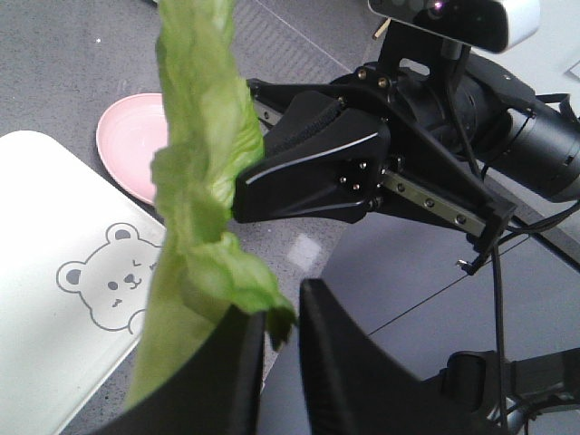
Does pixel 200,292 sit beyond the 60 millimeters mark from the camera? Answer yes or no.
yes

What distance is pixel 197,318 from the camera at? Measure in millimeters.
116 millimeters

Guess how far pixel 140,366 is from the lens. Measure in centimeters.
12.9 centimeters

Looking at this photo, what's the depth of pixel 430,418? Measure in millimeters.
61 millimeters

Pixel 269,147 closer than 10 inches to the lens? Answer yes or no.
yes

